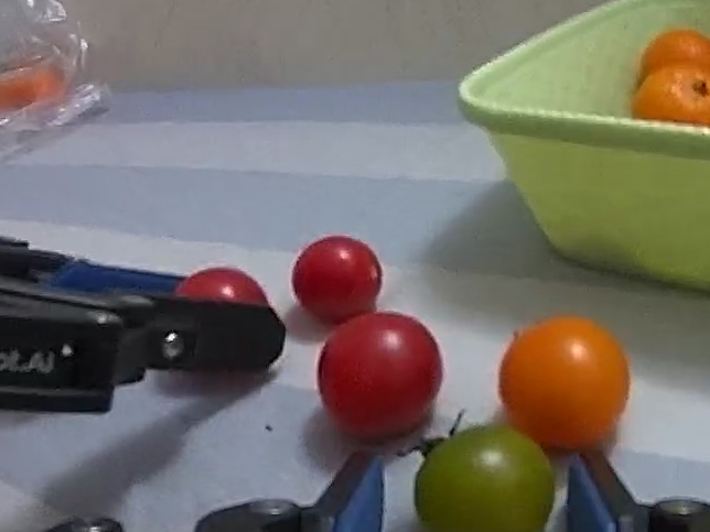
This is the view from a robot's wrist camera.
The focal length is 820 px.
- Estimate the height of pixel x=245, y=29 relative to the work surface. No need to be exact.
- 3 cm
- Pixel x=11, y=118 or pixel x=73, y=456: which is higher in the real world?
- pixel x=11, y=118
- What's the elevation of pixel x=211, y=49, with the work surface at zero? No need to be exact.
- 2 cm
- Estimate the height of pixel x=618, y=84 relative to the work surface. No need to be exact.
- 2 cm
